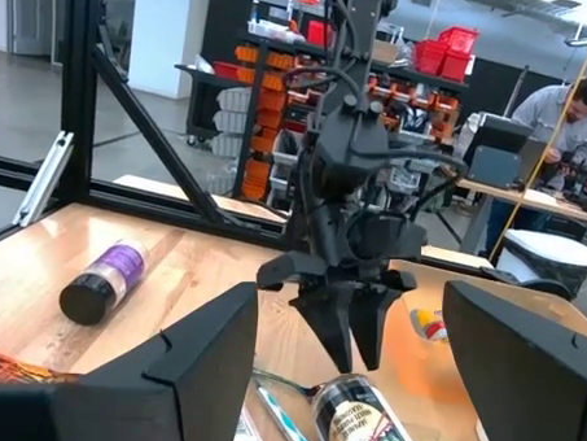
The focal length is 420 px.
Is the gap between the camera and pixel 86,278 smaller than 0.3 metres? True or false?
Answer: False
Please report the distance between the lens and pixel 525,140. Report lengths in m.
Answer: 2.08
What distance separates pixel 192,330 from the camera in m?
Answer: 0.08
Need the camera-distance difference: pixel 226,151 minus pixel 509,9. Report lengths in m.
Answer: -1.50
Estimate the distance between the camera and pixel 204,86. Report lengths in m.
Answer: 3.46
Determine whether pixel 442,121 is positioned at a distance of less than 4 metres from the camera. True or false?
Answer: True
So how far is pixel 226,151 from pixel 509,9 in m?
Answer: 3.54
